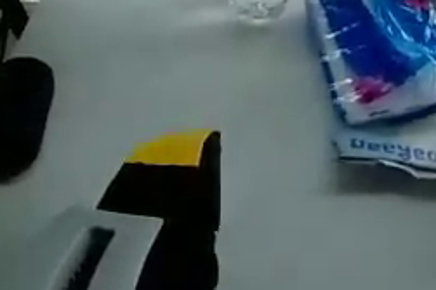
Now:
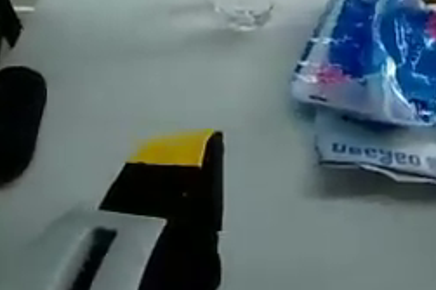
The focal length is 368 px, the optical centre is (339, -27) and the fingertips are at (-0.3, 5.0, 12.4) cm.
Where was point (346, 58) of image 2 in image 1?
[361, 52]
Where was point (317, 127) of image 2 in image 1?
[334, 123]
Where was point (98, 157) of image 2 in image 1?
[106, 152]
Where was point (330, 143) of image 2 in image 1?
[349, 138]
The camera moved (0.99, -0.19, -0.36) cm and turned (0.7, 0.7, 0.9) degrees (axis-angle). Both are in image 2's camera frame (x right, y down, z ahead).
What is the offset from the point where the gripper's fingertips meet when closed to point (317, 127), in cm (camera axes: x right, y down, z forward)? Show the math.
In image 1: (334, 123)
Lens distortion: too large to triangulate
Depth ~ 23.0 cm
Right of the camera ~ -1.5 cm
Down from the camera ~ 10.3 cm
From the fingertips = (right, down, depth) - fingertips = (-1.5, 10.3, 23.0) - (-0.3, 5.0, 12.4) = (-1.2, 5.3, 10.6) cm
If I closed now, would that point be between the fingertips? no
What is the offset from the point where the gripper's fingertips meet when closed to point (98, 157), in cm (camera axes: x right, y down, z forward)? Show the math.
In image 1: (106, 152)
Lens distortion: too large to triangulate
Depth ~ 18.5 cm
Right of the camera ~ -16.3 cm
Down from the camera ~ 12.4 cm
From the fingertips = (right, down, depth) - fingertips = (-16.3, 12.4, 18.5) - (-0.3, 5.0, 12.4) = (-16.0, 7.4, 6.1) cm
If I closed now, would that point be between the fingertips? no
